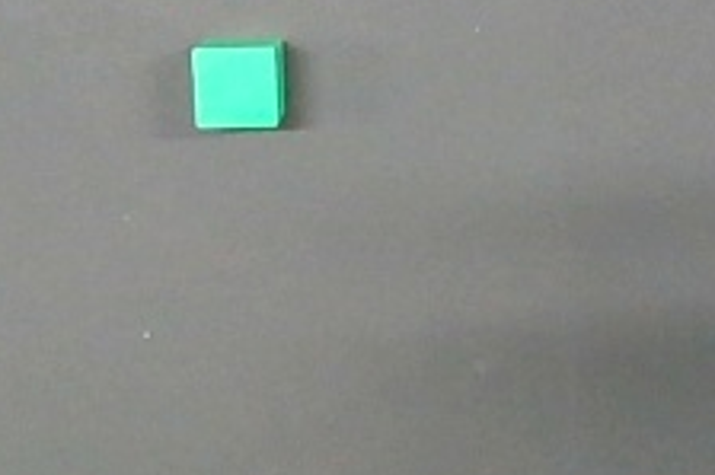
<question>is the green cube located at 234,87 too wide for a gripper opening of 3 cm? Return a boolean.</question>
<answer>True</answer>
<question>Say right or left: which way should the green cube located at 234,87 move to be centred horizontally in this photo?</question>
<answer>Right.</answer>
